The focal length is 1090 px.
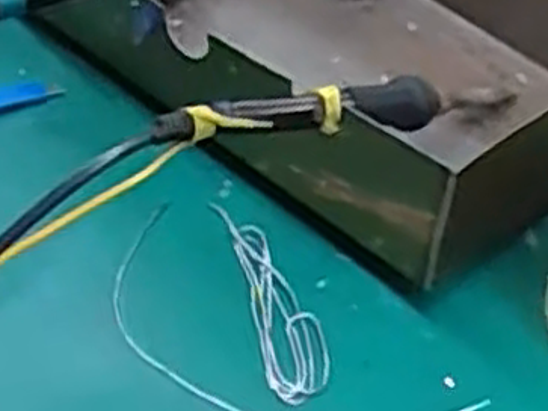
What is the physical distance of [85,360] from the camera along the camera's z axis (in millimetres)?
404

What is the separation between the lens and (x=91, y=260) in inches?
17.24

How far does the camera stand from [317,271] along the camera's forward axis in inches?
17.51

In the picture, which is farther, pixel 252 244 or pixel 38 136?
pixel 38 136

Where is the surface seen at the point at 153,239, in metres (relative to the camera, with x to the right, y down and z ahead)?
(-0.050, 0.014, 0.450)

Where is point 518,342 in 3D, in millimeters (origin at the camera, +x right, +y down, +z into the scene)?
(95, 53, 421)

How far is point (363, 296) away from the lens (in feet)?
1.422

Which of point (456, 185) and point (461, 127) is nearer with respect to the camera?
point (456, 185)

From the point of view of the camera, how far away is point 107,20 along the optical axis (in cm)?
50.6

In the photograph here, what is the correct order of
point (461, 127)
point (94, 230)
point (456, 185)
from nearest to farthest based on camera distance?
1. point (456, 185)
2. point (94, 230)
3. point (461, 127)

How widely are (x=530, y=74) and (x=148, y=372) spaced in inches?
10.13

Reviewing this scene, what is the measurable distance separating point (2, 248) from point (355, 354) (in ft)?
0.460

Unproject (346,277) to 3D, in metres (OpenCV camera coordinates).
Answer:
(0.030, 0.029, 0.445)

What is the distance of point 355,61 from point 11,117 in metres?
0.167

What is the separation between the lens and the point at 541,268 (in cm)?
45.1

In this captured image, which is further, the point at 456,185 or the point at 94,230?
the point at 94,230

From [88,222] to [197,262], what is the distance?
0.155ft

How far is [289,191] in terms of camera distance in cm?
47.1

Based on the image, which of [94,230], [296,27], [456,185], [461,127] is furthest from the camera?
[296,27]

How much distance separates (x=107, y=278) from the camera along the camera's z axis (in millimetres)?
429

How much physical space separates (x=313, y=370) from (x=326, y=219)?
3.12 inches

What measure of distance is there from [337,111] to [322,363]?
97 mm

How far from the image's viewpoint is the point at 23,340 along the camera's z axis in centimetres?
41.7
